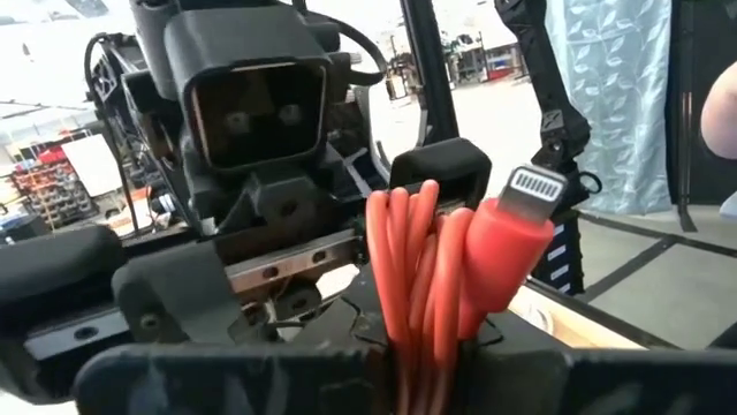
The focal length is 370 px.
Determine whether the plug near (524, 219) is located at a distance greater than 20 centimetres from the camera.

No.

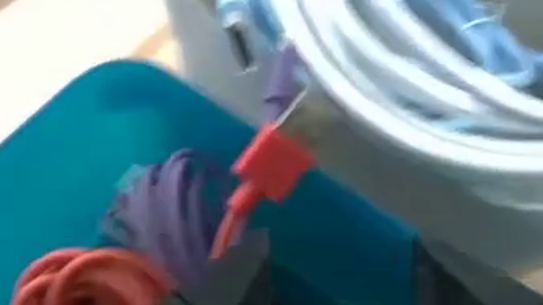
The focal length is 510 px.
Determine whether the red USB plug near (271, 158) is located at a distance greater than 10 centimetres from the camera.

Yes.

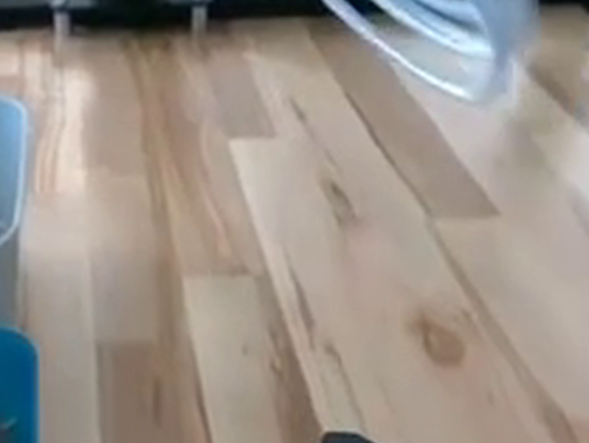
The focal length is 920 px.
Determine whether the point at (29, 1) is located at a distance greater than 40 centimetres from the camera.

Yes.

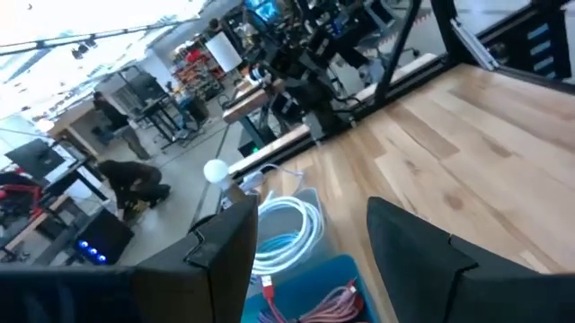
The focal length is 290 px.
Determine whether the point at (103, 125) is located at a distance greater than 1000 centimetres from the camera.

No.

